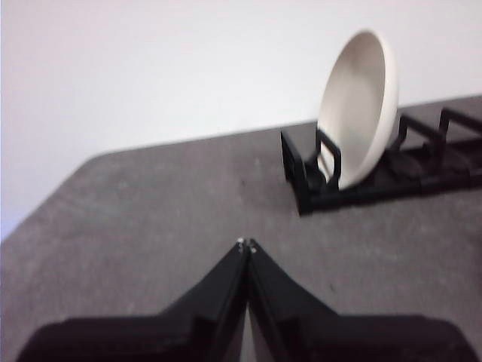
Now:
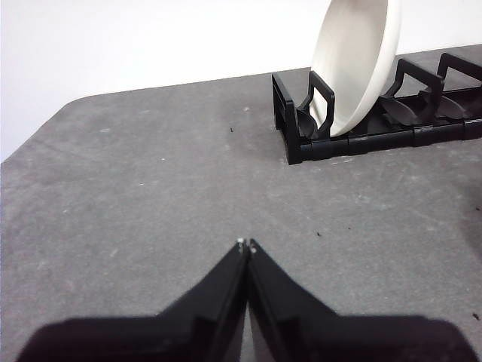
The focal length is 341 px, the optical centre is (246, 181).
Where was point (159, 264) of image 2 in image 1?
hidden
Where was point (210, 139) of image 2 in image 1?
[223, 193]
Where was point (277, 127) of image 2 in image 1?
[287, 180]
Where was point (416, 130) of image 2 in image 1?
[422, 181]
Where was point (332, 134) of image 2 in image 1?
[341, 187]
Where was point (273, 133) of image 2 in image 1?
[283, 186]
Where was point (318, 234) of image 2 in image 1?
[331, 287]
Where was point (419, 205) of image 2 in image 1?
[430, 257]
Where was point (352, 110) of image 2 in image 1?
[359, 163]
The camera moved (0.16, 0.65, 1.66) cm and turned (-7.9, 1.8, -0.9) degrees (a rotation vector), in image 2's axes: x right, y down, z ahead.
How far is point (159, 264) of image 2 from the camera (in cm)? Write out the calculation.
In image 1: hidden, so can't triangulate
Depth by eye ≈ 29.6 cm
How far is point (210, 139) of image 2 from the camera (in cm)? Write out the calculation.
In image 1: (223, 193)
Lens distortion: small
With the camera's turn undone = (223, 193) rotated by (7.9, -1.8, 0.9) degrees = (212, 145)
Shift in y = 145 - 139 = 6 px, too small to triangulate
Depth by eye ≈ 49.3 cm
